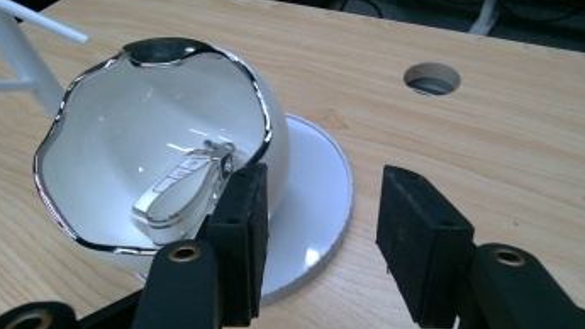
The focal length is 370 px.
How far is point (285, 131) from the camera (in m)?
0.199
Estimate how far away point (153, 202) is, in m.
0.236
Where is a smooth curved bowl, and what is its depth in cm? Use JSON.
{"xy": [173, 95], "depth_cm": 24.2}
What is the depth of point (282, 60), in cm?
38.1
